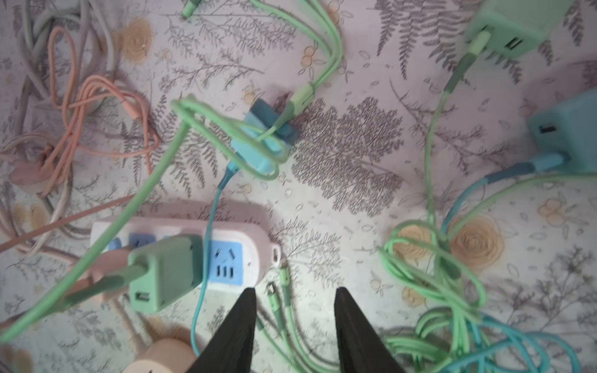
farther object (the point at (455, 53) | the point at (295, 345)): The point at (295, 345).
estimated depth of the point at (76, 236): 10in.
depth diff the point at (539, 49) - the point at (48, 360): -6in.
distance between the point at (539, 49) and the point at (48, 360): 24in.
